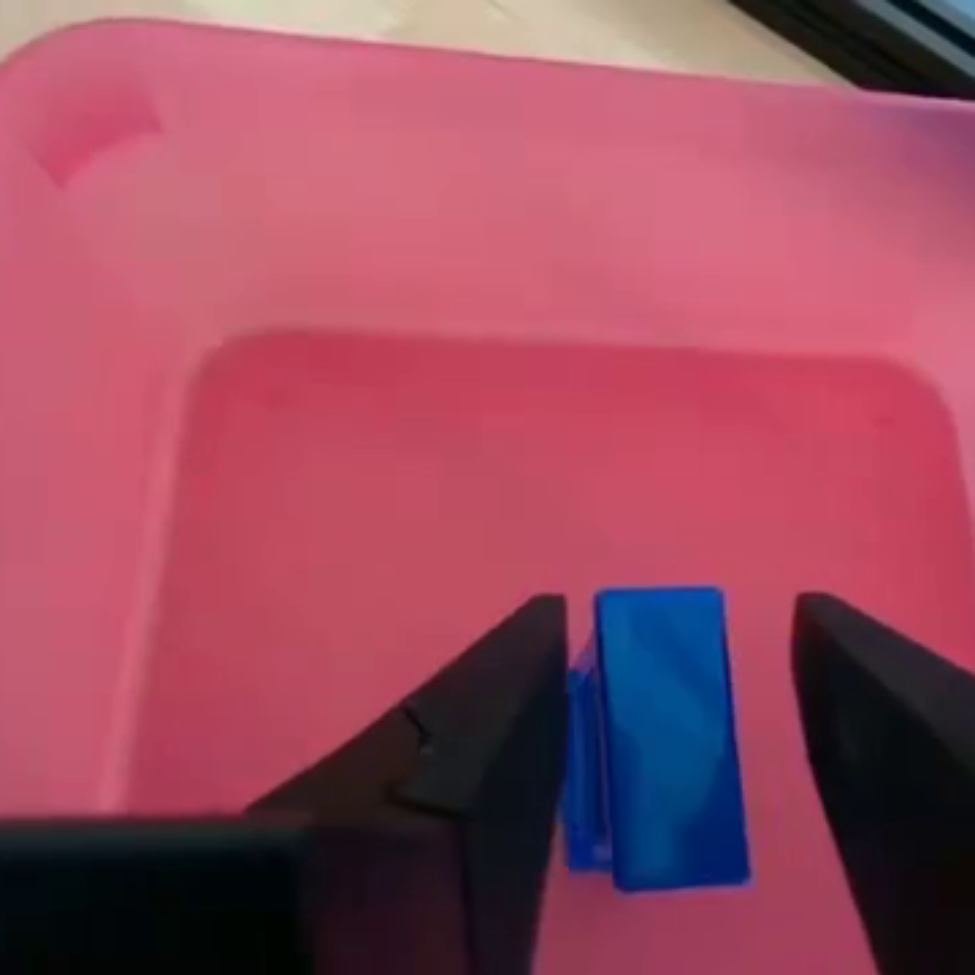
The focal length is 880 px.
Query: In a left-right mirrored copy of this photo, which side shows the red tray @ [44, 431], left or right?
(a) right
(b) left
Result: a
Query: Moving sideways, through which edge could the red tray @ [44, 431] leave the frame after the shorter trip: left or right?
(a) right
(b) left
Result: b
